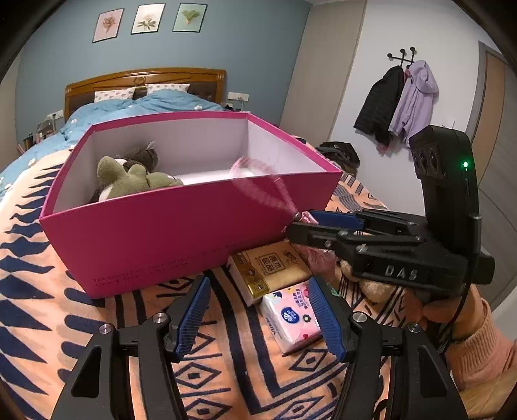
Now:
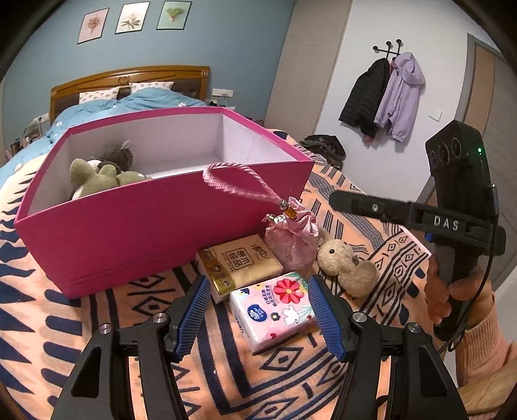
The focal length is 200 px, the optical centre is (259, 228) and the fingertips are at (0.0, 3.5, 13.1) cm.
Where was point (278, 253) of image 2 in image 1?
[306, 259]
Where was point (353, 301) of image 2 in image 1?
[373, 307]
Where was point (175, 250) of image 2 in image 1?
[208, 253]
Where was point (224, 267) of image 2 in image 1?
[257, 271]
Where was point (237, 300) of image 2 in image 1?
[270, 303]
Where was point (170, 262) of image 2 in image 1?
[202, 265]
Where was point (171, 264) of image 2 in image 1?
[202, 267]
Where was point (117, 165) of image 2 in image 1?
[144, 165]
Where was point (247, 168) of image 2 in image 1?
[277, 178]
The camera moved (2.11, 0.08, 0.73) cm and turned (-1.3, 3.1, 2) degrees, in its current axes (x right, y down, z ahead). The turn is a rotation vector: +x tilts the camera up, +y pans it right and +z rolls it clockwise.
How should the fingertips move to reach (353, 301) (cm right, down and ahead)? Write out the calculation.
Match in image 1: (373, 307)
Lens distortion: too large to triangulate
Estimated depth ≈ 20.3 cm
Right of the camera ≈ 11.0 cm
Down from the camera ≈ 8.6 cm
Offset = (right, down, depth) - fingertips = (11.0, 8.6, 20.3) - (0.0, 3.5, 13.1) = (11.0, 5.1, 7.2) cm
Between the fingers? no
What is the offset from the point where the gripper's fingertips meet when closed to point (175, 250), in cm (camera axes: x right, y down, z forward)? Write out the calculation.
Match in image 1: (208, 253)
Lens distortion: too large to triangulate
Estimated depth ≈ 17.0 cm
Right of the camera ≈ -7.7 cm
Down from the camera ≈ 2.0 cm
Offset = (right, down, depth) - fingertips = (-7.7, 2.0, 17.0) - (0.0, 3.5, 13.1) = (-7.7, -1.5, 3.9) cm
Between the fingers? no
